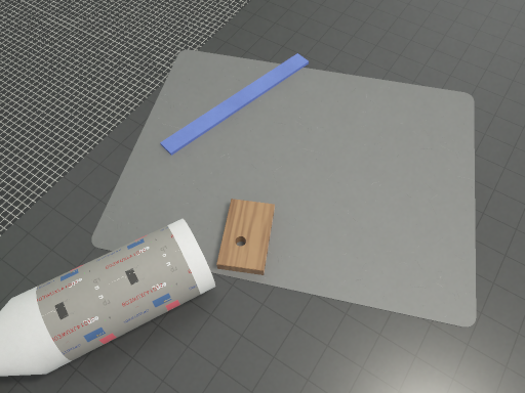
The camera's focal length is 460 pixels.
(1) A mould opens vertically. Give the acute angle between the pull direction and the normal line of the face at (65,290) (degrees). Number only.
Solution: 11
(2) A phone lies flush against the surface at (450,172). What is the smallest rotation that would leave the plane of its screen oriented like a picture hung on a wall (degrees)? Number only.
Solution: 90
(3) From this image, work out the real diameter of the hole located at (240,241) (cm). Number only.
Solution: 1.1
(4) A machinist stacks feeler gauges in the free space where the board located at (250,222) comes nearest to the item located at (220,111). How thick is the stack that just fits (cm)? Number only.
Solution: 9.5
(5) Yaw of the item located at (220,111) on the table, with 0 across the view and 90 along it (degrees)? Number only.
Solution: 42
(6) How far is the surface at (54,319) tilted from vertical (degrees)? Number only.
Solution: 68
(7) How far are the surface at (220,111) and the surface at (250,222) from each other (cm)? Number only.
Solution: 16.1
